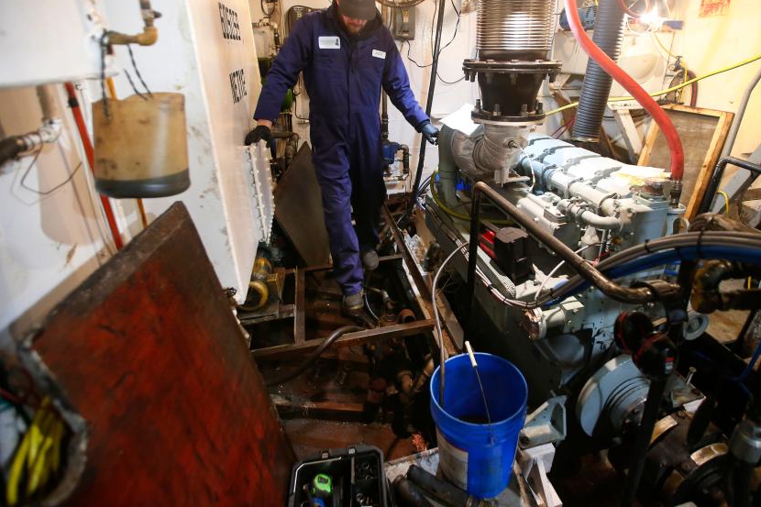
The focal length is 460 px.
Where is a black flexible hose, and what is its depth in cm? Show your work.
Position in the image: (314, 355)
Opposite edges: (270, 384), (358, 325)
Size in pixels = sqrt((358 - 270)**2 + (384 - 325)**2) = 106 px
Actual size ~ 43.4 cm
Depth = focal length * actual size / size in pixels = 460 * 43.4 / 106 = 188.3 cm
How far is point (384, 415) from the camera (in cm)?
207.3
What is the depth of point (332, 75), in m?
2.311
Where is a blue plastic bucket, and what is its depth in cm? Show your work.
Position in the image: (469, 427)
Opposite edges: (479, 497), (480, 352)
Size in pixels = sqrt((480 - 479)**2 + (497 - 352)**2) = 145 px
Actual size ~ 46.8 cm
Depth = focal length * actual size / size in pixels = 460 * 46.8 / 145 = 148.5 cm
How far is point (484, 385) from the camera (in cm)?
175.3
